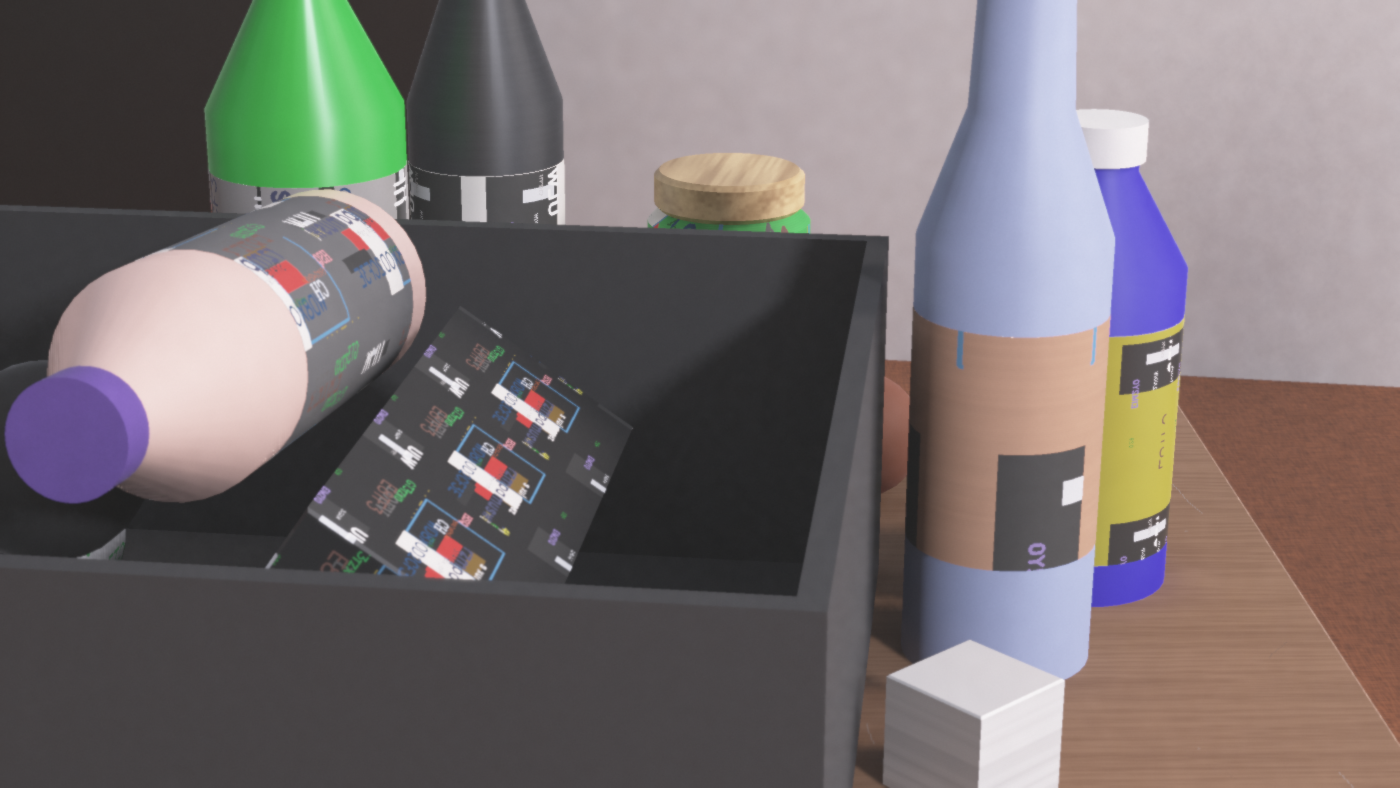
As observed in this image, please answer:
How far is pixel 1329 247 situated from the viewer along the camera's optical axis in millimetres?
3614

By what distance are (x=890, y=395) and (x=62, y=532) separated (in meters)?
0.33

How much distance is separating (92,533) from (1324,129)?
3182mm

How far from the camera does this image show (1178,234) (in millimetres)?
3647

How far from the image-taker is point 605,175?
3.77 m

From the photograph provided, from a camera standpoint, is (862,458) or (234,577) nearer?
(234,577)

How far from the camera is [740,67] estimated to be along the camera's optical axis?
3.67m

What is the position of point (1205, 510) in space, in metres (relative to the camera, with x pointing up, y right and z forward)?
(-0.043, 0.188, 0.844)

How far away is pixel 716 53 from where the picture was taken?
367.1 centimetres

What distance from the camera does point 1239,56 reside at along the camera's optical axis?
3540 mm

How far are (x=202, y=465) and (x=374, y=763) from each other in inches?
4.24

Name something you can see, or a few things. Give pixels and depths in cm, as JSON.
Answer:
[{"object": "block", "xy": [972, 722], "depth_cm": 61.4}]

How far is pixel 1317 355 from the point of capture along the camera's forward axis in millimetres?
3675

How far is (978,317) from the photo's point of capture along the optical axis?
66.8 cm

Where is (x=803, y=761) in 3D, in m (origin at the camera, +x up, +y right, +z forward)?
(-0.079, 0.022, 0.485)

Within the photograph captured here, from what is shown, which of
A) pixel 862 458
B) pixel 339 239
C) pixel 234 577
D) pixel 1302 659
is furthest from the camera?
pixel 1302 659

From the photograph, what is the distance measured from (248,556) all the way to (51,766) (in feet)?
0.94
